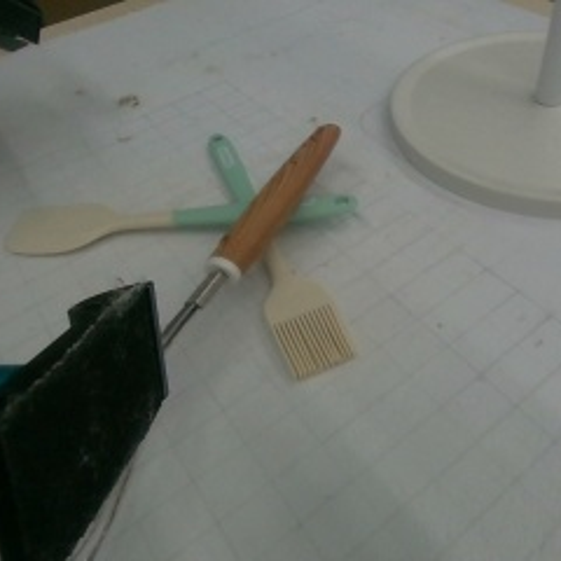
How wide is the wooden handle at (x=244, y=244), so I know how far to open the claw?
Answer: Close to 1.9 cm.
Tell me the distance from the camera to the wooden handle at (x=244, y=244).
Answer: Estimated at 23.4 cm.
